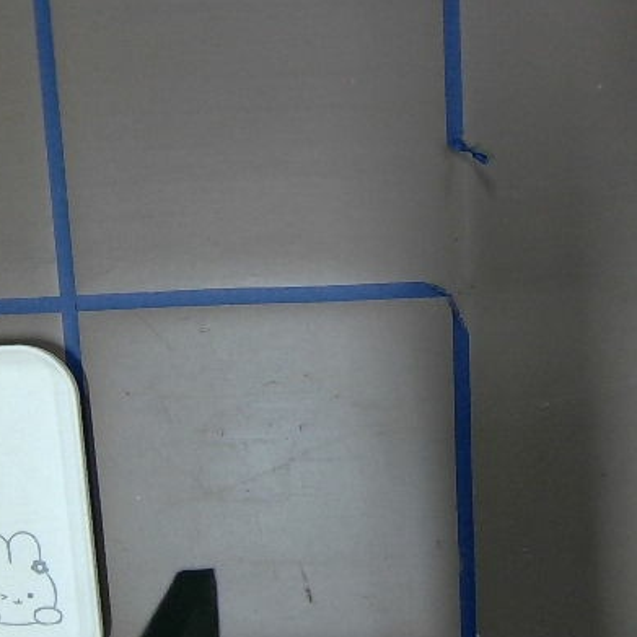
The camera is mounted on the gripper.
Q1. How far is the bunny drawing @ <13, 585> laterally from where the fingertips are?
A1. 26.2 cm left

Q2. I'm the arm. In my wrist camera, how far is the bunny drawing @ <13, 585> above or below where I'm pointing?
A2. 15.5 cm down

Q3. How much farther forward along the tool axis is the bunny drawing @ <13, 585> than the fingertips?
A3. roughly 30.9 cm

